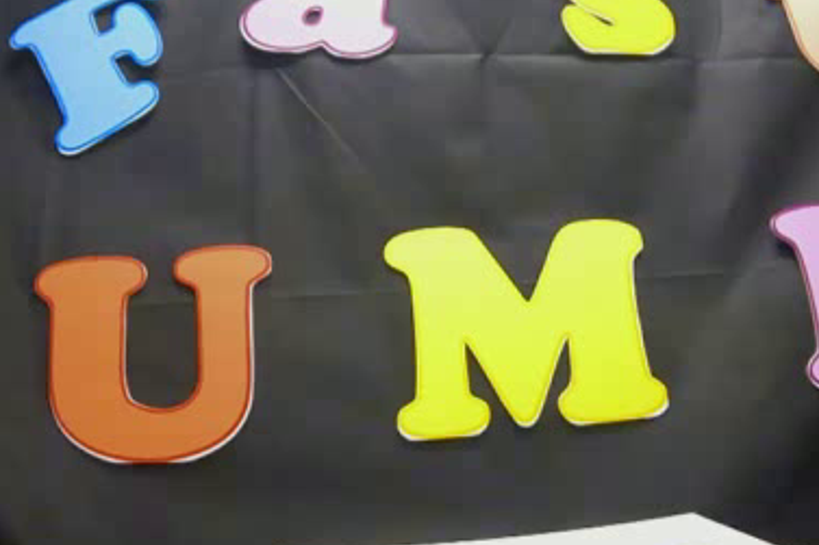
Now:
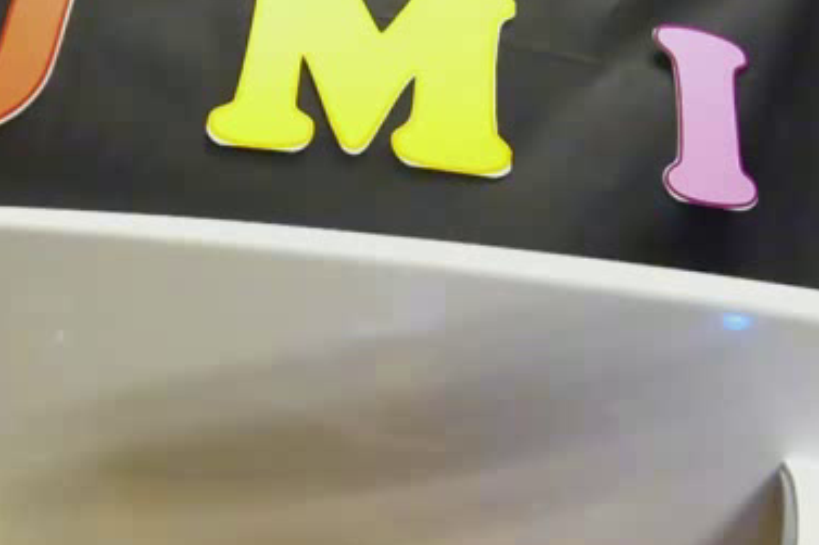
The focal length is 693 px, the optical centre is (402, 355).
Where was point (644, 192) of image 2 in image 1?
[793, 391]
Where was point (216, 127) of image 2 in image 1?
[406, 425]
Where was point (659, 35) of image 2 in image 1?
[778, 225]
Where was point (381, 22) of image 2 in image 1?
[525, 290]
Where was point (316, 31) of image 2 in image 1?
[470, 313]
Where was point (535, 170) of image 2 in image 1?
[691, 398]
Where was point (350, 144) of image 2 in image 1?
[524, 417]
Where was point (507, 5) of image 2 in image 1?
[633, 238]
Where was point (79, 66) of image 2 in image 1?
[273, 383]
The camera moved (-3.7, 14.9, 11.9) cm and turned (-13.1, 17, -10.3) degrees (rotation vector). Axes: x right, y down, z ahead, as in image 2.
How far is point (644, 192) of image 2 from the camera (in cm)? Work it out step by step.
Match in image 1: (793, 391)
Lens distortion: too large to triangulate
Depth ≈ 81.0 cm
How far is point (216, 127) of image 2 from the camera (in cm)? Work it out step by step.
Match in image 1: (406, 425)
Lens distortion: too large to triangulate
Depth ≈ 66.8 cm
